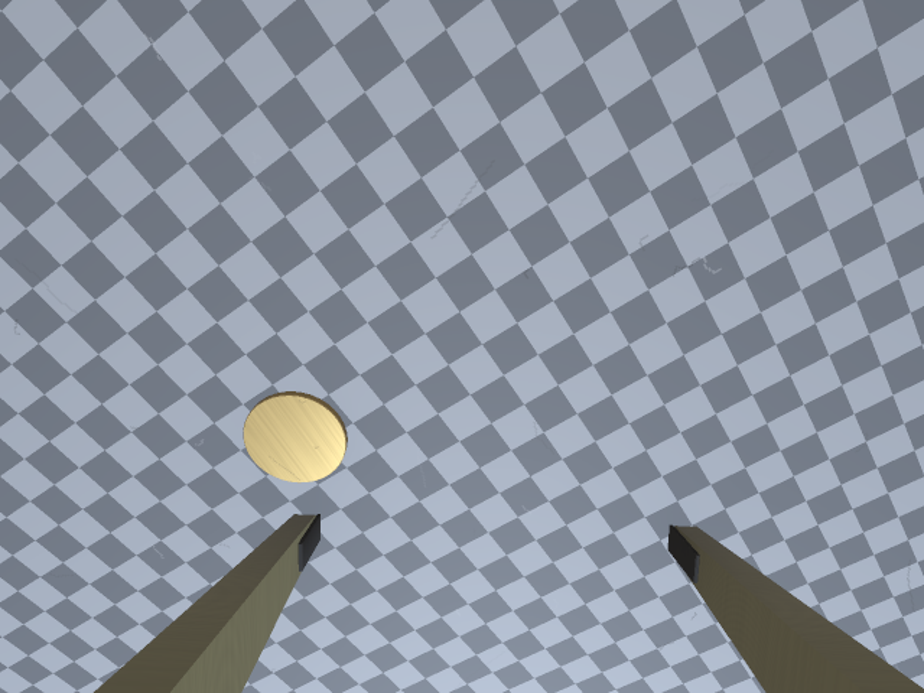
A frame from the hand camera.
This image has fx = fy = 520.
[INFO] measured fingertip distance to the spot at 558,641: 1.8 inches
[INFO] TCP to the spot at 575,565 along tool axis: 0.2 inches
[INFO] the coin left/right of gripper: Left
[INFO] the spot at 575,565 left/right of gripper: Right
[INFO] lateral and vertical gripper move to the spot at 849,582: Right by 3.8 inches; down by 0.7 inches
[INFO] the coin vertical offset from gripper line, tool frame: Up by 1.1 inches
